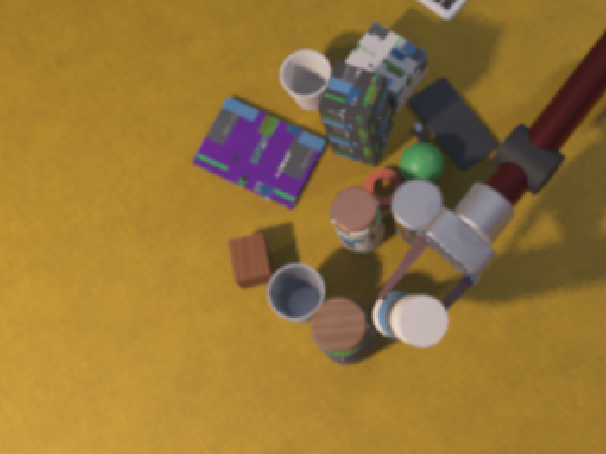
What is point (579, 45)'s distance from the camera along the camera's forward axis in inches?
61.61

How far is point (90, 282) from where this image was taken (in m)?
1.578

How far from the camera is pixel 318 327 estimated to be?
138.3cm

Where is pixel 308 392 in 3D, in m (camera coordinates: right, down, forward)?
(0.008, 0.239, 1.488)

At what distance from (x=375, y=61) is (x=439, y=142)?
156 mm

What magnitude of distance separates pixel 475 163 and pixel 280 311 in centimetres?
37.2

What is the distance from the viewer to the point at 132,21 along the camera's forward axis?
1682 mm

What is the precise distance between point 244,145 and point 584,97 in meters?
0.539

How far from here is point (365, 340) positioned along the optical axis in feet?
4.555

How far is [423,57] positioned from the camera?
1.529 m

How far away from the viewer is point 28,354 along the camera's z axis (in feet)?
5.127

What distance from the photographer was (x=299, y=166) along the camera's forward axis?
1565 millimetres

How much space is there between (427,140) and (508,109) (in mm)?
136

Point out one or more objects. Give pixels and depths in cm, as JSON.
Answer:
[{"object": "book", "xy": [259, 152], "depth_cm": 158.0}, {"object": "can", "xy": [415, 208], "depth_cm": 142.2}, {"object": "cup", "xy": [296, 292], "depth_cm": 152.5}, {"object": "jar", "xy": [358, 220], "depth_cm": 140.9}]

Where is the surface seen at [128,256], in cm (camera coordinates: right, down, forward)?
(-26.1, 4.4, 158.0)
